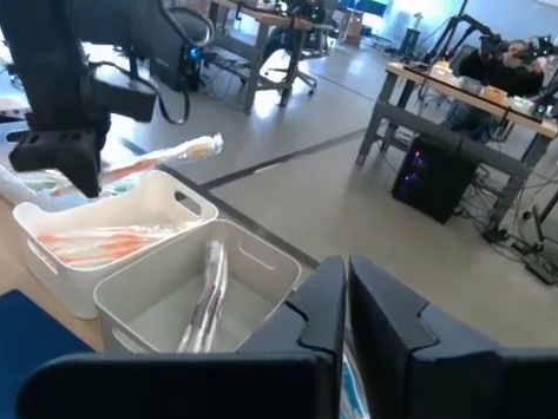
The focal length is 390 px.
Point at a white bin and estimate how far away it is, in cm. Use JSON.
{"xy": [148, 295], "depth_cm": 43.9}
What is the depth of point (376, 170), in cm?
319.4
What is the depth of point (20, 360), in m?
0.357
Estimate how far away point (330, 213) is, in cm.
245.0
